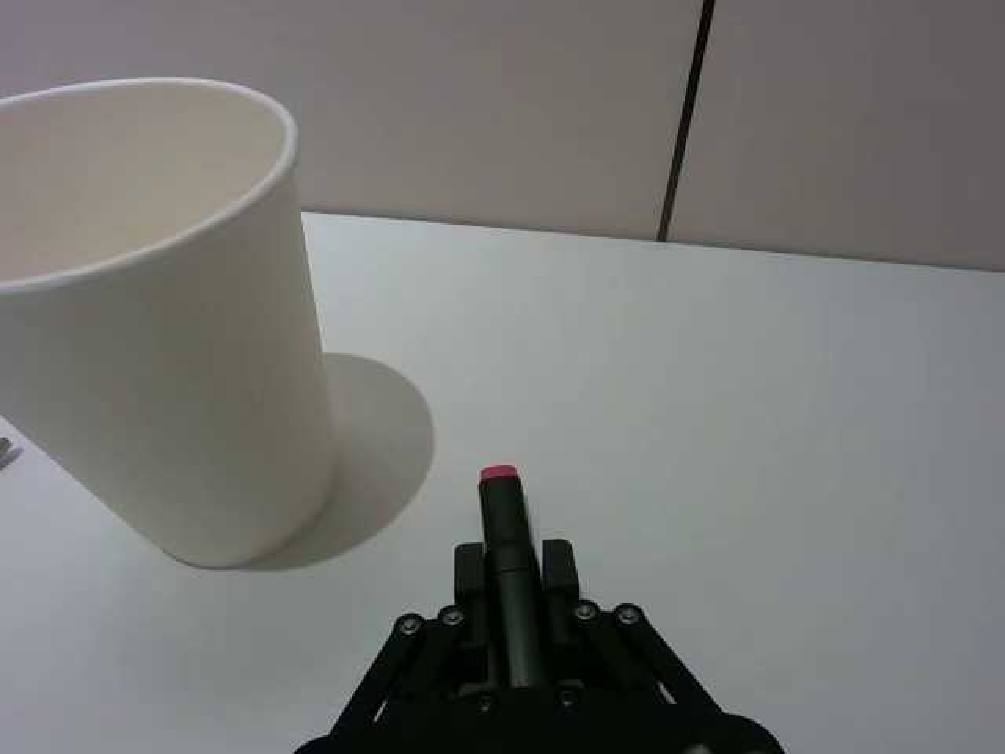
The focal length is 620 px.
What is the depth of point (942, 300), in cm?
26.7
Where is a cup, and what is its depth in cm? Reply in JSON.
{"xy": [173, 362], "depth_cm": 13.6}
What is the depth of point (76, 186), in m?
0.166
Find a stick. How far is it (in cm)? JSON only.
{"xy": [504, 542], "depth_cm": 16.0}
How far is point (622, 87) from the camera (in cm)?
27.0
